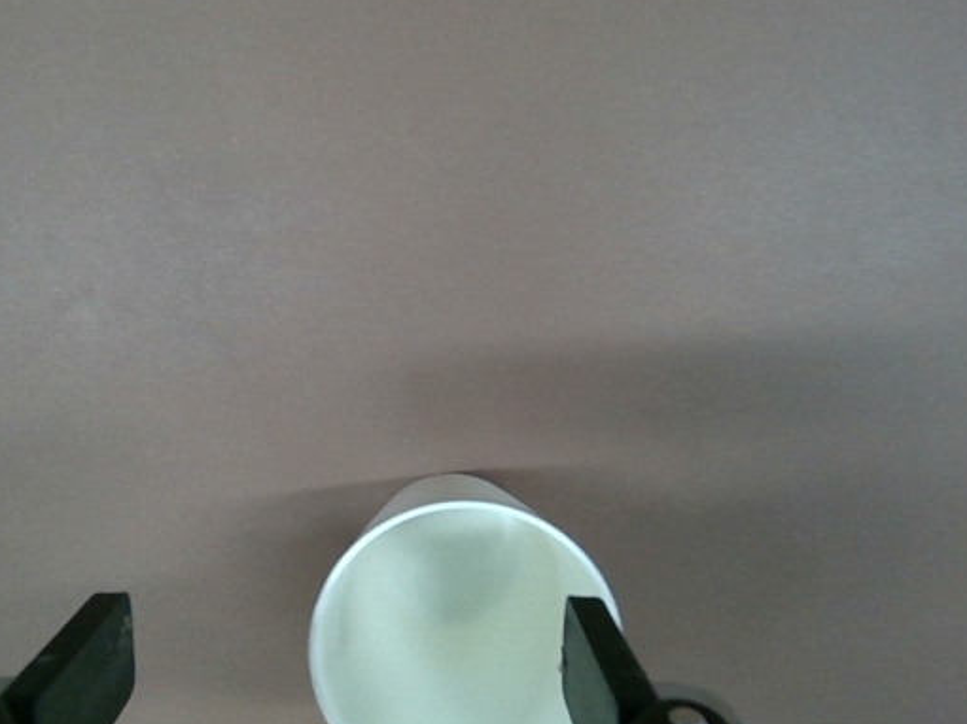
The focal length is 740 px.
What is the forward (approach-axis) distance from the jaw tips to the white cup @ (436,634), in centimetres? around 8.7 cm
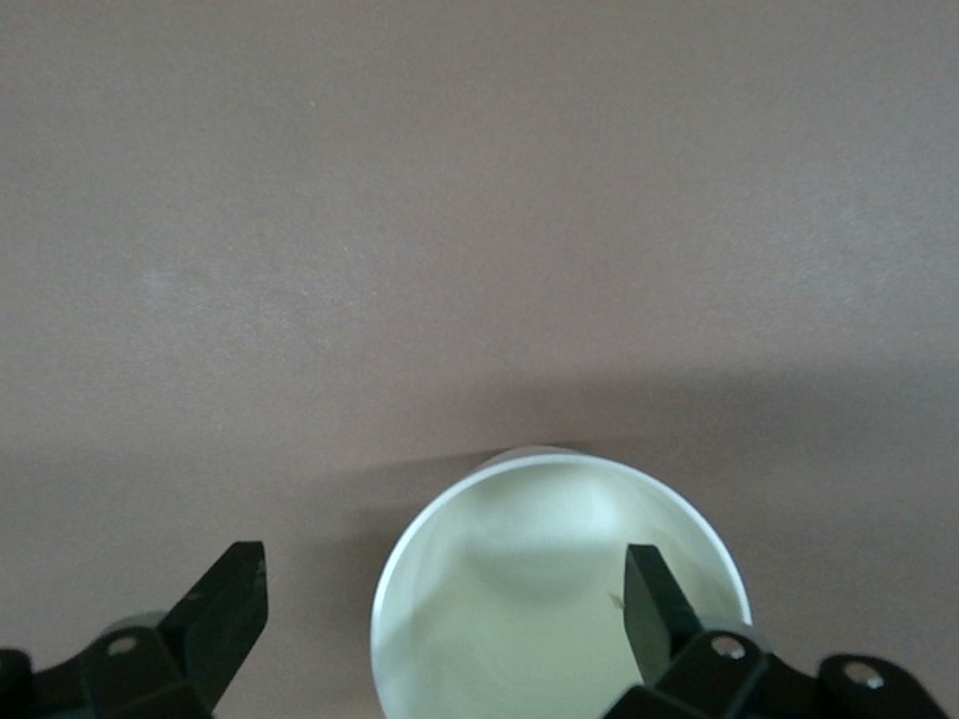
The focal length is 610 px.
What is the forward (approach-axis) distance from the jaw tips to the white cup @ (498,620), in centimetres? around 2.4 cm
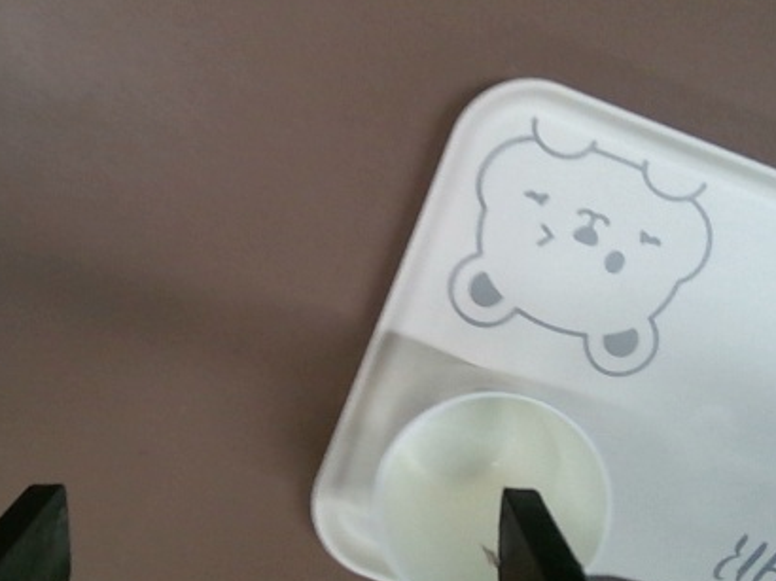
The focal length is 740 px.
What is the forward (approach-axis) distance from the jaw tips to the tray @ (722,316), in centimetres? around 15.0 cm
